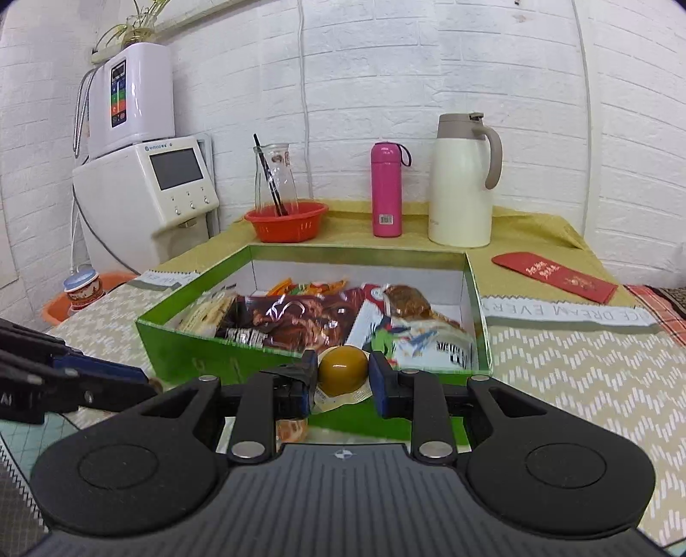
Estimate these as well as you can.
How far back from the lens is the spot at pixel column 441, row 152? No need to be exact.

565mm

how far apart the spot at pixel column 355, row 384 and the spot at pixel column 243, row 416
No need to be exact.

69mm

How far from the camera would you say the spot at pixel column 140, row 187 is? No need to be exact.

629mm

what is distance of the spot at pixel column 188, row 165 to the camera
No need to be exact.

742mm

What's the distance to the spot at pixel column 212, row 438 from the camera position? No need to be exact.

70mm

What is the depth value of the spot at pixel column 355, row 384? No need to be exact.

130mm

